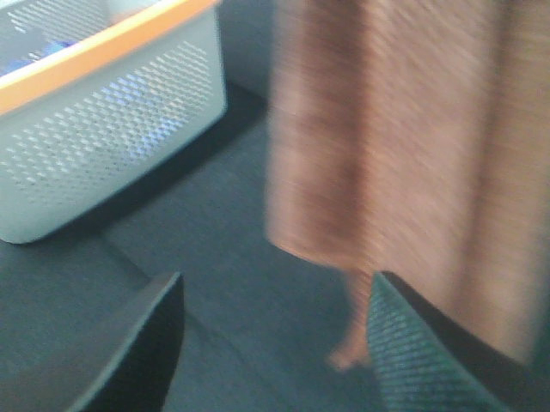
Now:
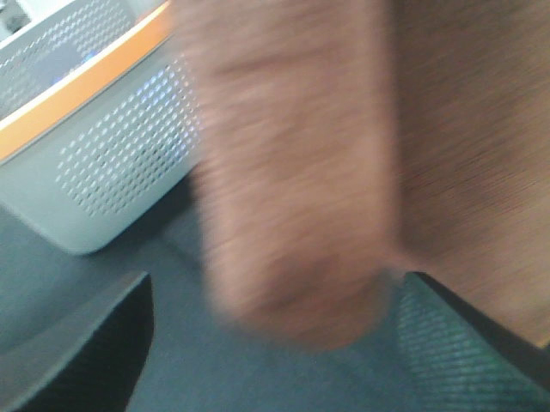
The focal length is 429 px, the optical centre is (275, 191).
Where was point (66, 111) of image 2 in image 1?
[25, 96]
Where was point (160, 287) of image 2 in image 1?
[93, 287]
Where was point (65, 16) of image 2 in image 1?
[37, 3]
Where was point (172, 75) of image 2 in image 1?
[139, 79]
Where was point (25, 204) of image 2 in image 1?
out of view
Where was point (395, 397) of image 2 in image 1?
out of view
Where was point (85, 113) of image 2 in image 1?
[44, 102]
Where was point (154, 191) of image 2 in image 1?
[102, 190]
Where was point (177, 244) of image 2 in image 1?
[118, 245]
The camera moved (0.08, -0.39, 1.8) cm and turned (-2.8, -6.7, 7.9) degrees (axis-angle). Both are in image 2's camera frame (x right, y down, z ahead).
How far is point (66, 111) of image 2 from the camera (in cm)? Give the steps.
In image 1: (25, 96)
Lens distortion: small
Corrected for the turn = (25, 96) rotated by (2.8, 6.7, -7.9) degrees = (75, 111)
Disparity in x = 75 - 66 = 9 px, too small to triangulate
Estimated depth ≈ 39.6 cm
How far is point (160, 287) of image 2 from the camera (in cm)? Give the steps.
In image 1: (93, 287)
Lens distortion: small
Corrected for the turn = (93, 287) rotated by (2.8, 6.7, -7.9) degrees = (164, 281)
Disparity in y = 281 - 287 = -6 px, too small to triangulate
Estimated depth ≈ 46.1 cm
